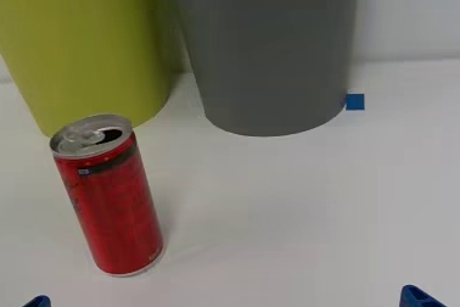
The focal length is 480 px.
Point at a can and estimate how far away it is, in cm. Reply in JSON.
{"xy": [107, 196], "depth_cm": 29.5}
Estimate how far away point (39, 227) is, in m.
0.40
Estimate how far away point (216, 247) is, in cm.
34.9
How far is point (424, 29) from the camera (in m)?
0.56
